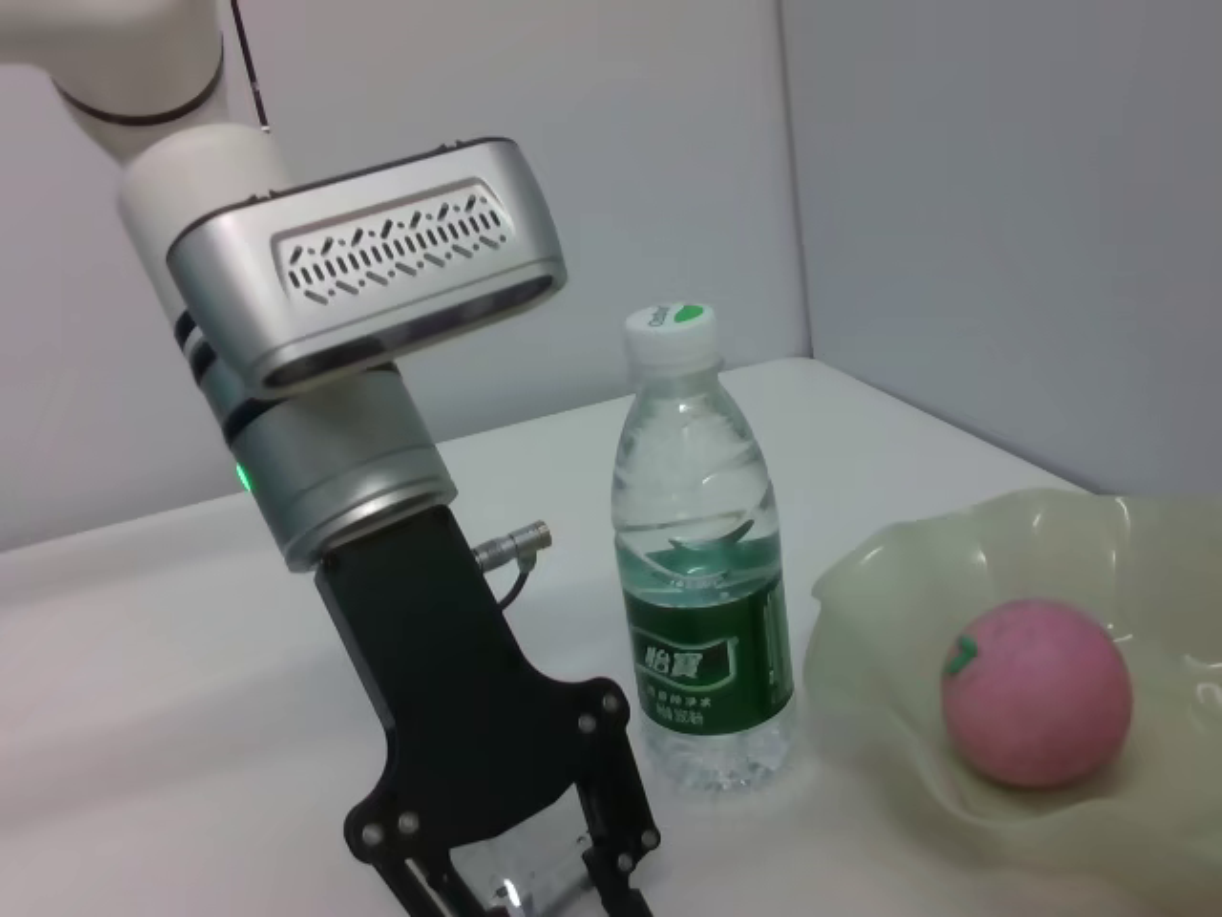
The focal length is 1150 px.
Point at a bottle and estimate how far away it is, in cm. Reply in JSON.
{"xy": [703, 575], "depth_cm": 39.4}
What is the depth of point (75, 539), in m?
0.738
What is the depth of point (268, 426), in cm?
31.5
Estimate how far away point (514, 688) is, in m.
0.323
